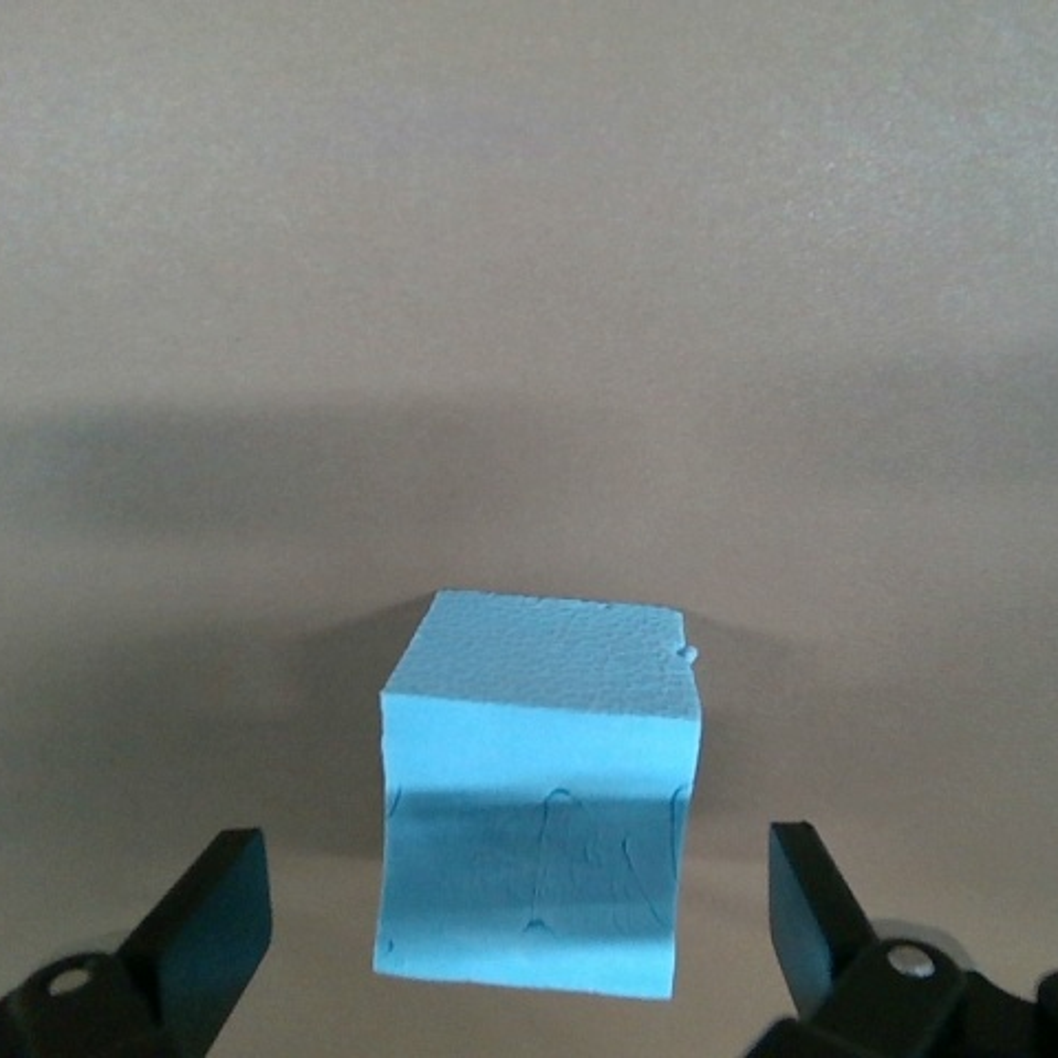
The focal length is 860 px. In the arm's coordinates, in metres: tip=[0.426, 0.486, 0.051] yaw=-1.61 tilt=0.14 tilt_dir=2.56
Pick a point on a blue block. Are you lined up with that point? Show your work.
Blue block: at (536, 761)
Spot straight below the gripper: (520, 842)
Gap right in the picture ≈ 0.005 m
Gap up in the picture ≈ 0.023 m
Picture right, in the arm's axes = (cos(yaw), sin(yaw)) = (cos(-1.61), sin(-1.61)) = (-0.039, -0.999)
Picture up, in the arm's axes = (-sin(yaw), cos(yaw)) = (0.999, -0.039)
Move = gap right · picture right + gap up · picture up = 0.005 · (-0.039, -0.999) + 0.023 · (0.999, -0.039) = (0.023, -0.006) m
Goal = tip + move = (0.426, 0.486) + (0.023, -0.006) = (0.449, 0.480) m
Distance to move = √(0.023² + (-0.006)²) = 0.024 m
Lined up (within 0.02 m)? 0.024 ≥ 0.02, so no
